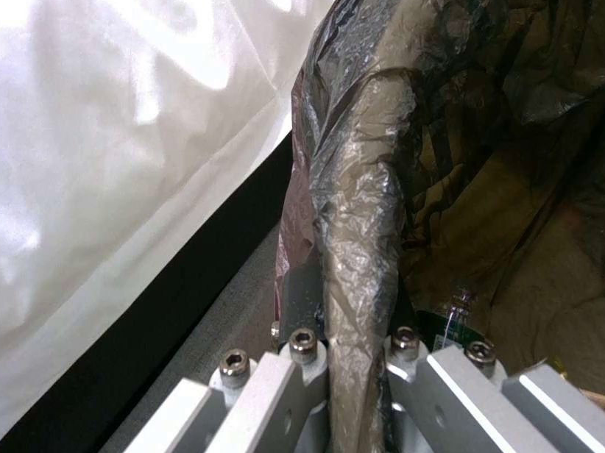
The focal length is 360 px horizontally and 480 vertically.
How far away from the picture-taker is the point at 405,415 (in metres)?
0.10

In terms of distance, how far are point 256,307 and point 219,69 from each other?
0.636 ft

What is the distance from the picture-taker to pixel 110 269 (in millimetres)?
223

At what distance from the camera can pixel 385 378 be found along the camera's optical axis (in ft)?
0.33

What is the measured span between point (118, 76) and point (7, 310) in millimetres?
109

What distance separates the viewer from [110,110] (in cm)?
20.8

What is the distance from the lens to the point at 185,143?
9.68 inches

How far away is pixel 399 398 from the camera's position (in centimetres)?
9.9

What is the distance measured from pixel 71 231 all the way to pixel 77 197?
0.047 ft

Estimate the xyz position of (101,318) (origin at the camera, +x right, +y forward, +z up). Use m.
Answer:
(-0.124, 0.225, -0.043)

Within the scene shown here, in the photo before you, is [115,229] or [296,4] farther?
[296,4]

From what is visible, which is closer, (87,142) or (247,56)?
(87,142)

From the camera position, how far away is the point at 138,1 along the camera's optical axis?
0.22m

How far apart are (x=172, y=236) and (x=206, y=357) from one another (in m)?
0.15

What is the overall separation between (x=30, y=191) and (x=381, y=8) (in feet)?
0.59

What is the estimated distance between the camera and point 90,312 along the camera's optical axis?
0.718ft

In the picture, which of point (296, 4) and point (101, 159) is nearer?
point (101, 159)

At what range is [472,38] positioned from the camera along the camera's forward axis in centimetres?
13.8

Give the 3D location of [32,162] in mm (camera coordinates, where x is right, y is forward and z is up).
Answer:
(-136, 184, 24)

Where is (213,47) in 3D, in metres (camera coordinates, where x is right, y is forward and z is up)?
(-0.062, 0.252, 0.093)

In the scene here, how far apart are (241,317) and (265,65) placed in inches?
7.52
